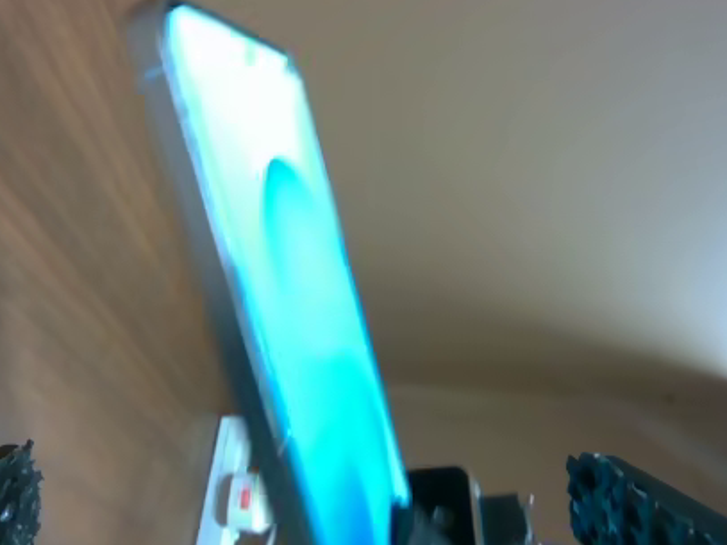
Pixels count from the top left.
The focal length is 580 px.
The point at (561,477) farther than the point at (584,497) by?
1. 140.6 cm
2. 30.3 cm
3. 84.3 cm
4. 50.5 cm
3
The point at (106,220) is how far from the point at (66,261)?
1. 4.6 cm
2. 2.6 cm
1
Now determine: the point at (476,259) or the point at (66,261), which is farther from the camera?
1. the point at (66,261)
2. the point at (476,259)
2
Depth of the point at (106,220) from the viewer?
1. 70.6 cm
2. 32.6 cm
2
Tell me the distance from the viewpoint to the point at (383,377).
1. 100.9 cm
2. 180.4 cm
3. 322.8 cm
4. 56.4 cm
1
Range to the point at (13,308)?
1. 6.1 cm
2. 49.1 cm
3. 24.5 cm
4. 12.2 cm
3
How far would I have to move to get from the point at (13,308) to the point at (584,497) in a straight line?
1. 57.5 cm
2. 24.1 cm
3. 37.3 cm
2
